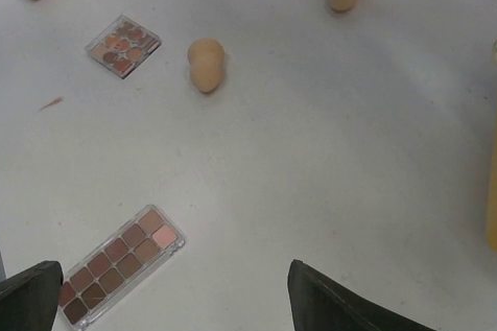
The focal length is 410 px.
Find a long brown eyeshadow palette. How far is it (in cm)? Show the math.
Pixel: (139, 247)
Opposite edges: (61, 313), (169, 221)
Apparent size = √((169 - 61)² + (313 - 221)²) = 142 px
Physical size ≈ 13.1 cm
Distance = focal length · physical size / apparent size = 410 · 13.1 / 142 = 37.8 cm
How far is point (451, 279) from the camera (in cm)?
31.9
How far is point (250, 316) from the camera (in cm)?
34.1
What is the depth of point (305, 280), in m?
0.132
